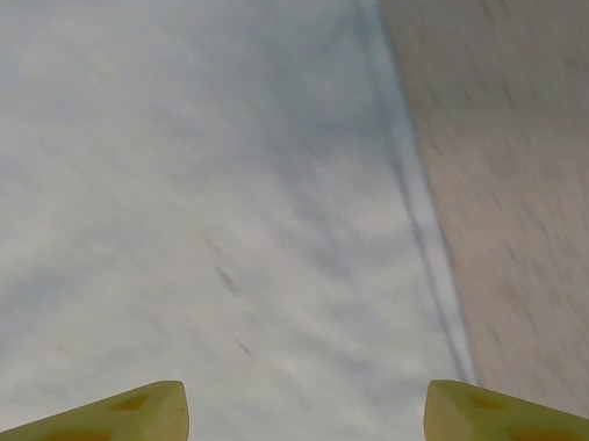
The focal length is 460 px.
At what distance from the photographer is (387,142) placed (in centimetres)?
19.1

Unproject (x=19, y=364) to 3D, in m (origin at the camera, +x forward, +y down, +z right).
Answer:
(0.214, 0.069, -0.131)

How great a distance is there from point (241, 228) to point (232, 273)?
0.066 ft

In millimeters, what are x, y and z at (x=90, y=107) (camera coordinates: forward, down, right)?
(212, -53, -95)

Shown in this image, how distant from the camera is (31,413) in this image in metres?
0.207

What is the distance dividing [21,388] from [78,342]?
0.038 m

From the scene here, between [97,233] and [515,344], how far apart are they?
188 mm

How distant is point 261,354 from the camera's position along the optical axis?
0.645 ft

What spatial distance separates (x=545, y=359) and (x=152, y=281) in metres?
0.170

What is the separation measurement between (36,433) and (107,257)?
14.8 centimetres

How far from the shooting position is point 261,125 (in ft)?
0.655

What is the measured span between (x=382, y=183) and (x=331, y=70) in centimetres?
5.3

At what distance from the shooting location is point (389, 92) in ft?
0.629

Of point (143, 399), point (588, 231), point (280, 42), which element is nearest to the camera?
point (143, 399)

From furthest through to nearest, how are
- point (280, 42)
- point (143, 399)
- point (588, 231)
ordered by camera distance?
point (280, 42)
point (588, 231)
point (143, 399)

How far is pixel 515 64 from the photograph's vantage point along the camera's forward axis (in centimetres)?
18.4

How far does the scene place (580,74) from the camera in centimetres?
18.0

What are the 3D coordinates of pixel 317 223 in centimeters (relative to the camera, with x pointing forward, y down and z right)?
(19.5, 0.1, 1.0)

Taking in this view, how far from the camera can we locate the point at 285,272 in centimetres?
19.6

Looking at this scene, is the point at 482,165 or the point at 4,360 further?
the point at 4,360

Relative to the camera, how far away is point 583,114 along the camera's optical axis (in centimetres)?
18.0

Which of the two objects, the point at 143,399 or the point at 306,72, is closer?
the point at 143,399

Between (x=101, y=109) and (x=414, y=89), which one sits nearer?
(x=414, y=89)
